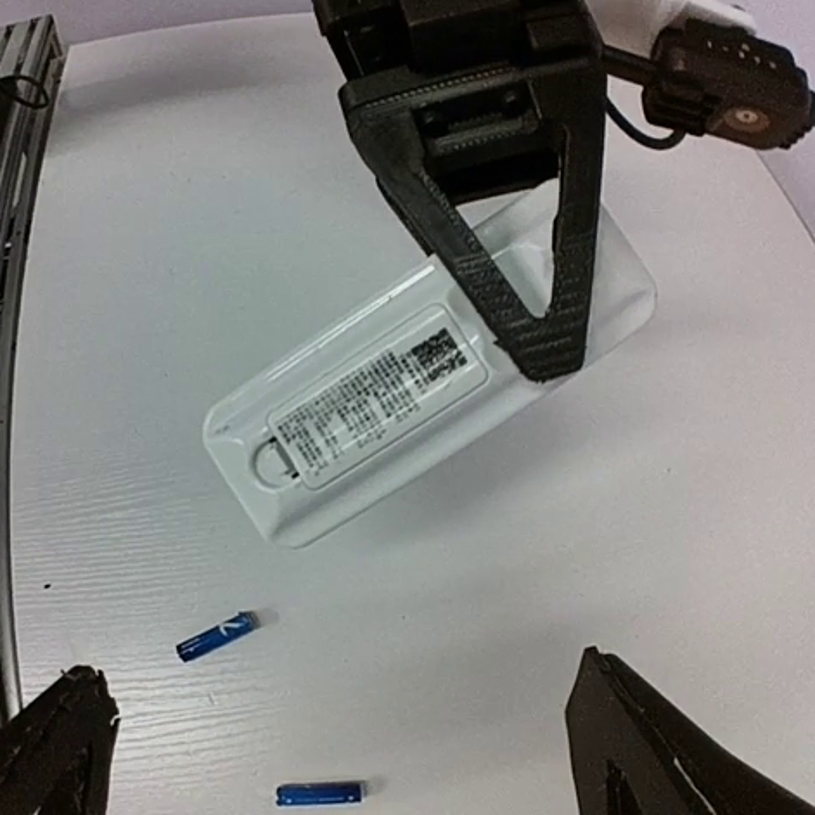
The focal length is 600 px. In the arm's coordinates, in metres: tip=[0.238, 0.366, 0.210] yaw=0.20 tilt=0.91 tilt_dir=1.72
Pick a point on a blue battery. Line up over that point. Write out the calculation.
Blue battery: pixel (243, 623)
Spot straight below the gripper: (316, 680)
Gap right in the picture ≈ -0.038 m
Gap up in the picture ≈ 0.029 m
Picture right, in the arm's axes = (cos(yaw), sin(yaw)) = (cos(0.20), sin(0.20)) = (0.980, 0.199)
Picture up, in the arm's axes = (-sin(yaw), cos(yaw)) = (-0.199, 0.980)
Move = gap right × picture right + gap up × picture up = -0.038 × (0.980, 0.199) + 0.029 × (-0.199, 0.980) = (-0.043, 0.021) m
New position = tip + move = (0.238, 0.366) + (-0.043, 0.021) = (0.195, 0.387) m
Distance to move = √((-0.043)² + 0.021²) = 0.048 m
Lined up already (within 0.02 m)? 0.048 ≥ 0.02, so no
